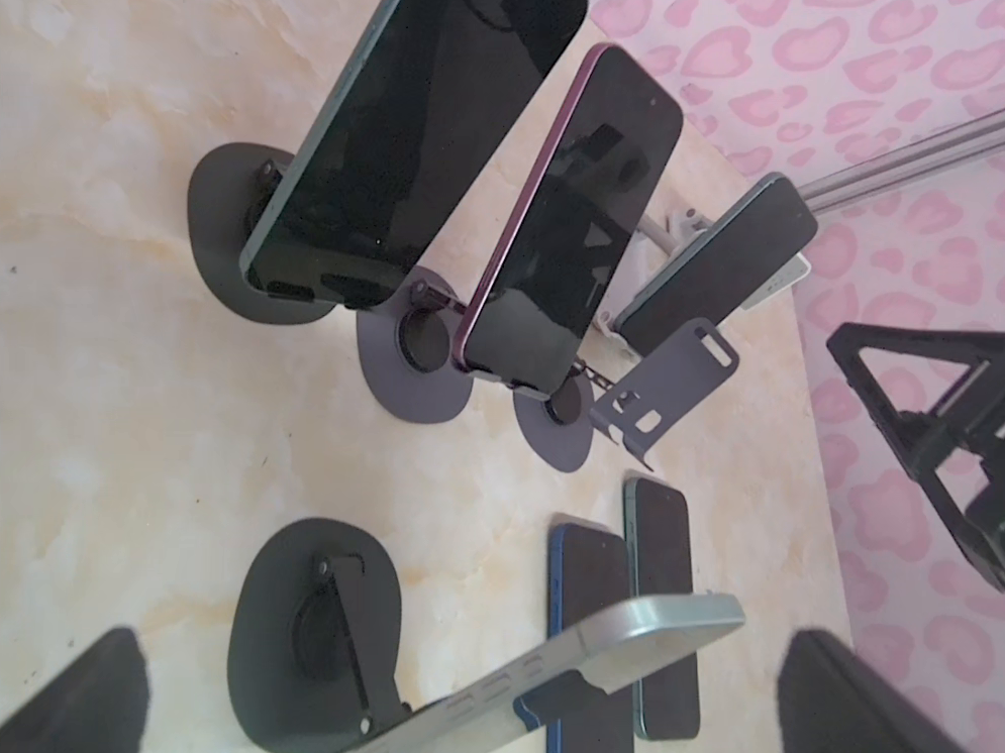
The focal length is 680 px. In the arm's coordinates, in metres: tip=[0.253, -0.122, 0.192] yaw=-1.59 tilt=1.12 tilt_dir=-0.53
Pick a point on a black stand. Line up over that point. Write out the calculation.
Black stand: at (233, 183)
Where the gripper would land: (23, 649)
Error right in the image ≈ 0.043 m
Error up in the image ≈ 0.175 m
Image right, in the arm's axes = (cos(yaw), sin(yaw)) = (cos(-1.59), sin(-1.59)) = (-0.019, -1.000)
Image up, in the arm's axes = (-sin(yaw), cos(yaw)) = (1.000, -0.019)
Move = error right · image right + error up · image up = 0.043 · (-0.019, -1.000) + 0.175 · (1.000, -0.019) = (0.174, -0.046) m
New position = tip + move = (0.253, -0.122) + (0.174, -0.046) = (0.427, -0.168) m
Length of the move = √(0.174² + (-0.046)²) = 0.180 m
Lined up to begin with (within 0.02 m)? 0.180 ≥ 0.02, so no
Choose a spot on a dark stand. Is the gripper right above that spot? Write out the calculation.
Dark stand: at (421, 389)
Where the gripper would land: (23, 649)
Error right in the image ≈ 0.160 m
Error up in the image ≈ 0.109 m
Image right, in the arm's axes = (cos(yaw), sin(yaw)) = (cos(-1.59), sin(-1.59)) = (-0.019, -1.000)
Image up, in the arm's axes = (-sin(yaw), cos(yaw)) = (1.000, -0.019)
Move = error right · image right + error up · image up = 0.160 · (-0.019, -1.000) + 0.109 · (1.000, -0.019) = (0.106, -0.162) m
New position = tip + move = (0.253, -0.122) + (0.106, -0.162) = (0.359, -0.284) m
Length of the move = √(0.106² + (-0.162)²) = 0.194 m
Lined up (within 0.02 m)? 0.194 ≥ 0.02, so no
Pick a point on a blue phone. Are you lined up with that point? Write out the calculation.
Blue phone: at (590, 742)
Where the gripper would land: (23, 649)
Error right in the image ≈ 0.283 m
Error up in the image ≈ -0.051 m
Image right, in the arm's axes = (cos(yaw), sin(yaw)) = (cos(-1.59), sin(-1.59)) = (-0.019, -1.000)
Image up, in the arm's axes = (-sin(yaw), cos(yaw)) = (1.000, -0.019)
Move = error right · image right + error up · image up = 0.283 · (-0.019, -1.000) + (-0.051) · (1.000, -0.019) = (-0.056, -0.282) m
New position = tip + move = (0.253, -0.122) + (-0.056, -0.282) = (0.197, -0.404) m
Length of the move = √((-0.056)² + (-0.282)²) = 0.288 m
Lined up (within 0.02 m)? 0.288 ≥ 0.02, so no
